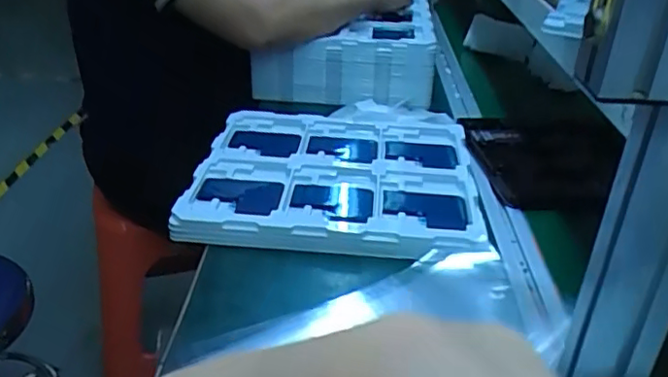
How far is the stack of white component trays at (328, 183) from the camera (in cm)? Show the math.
Edge pixels: (173, 207), (487, 231)
Real span ≈ 37.4 cm
Span in the image = √((487 - 173)² + (231 - 207)²) = 315 px
Focal length ≈ 600 px
Distance from the camera = focal length × real span / span in the image = 600 × 37.4 / 315 = 71.2 cm
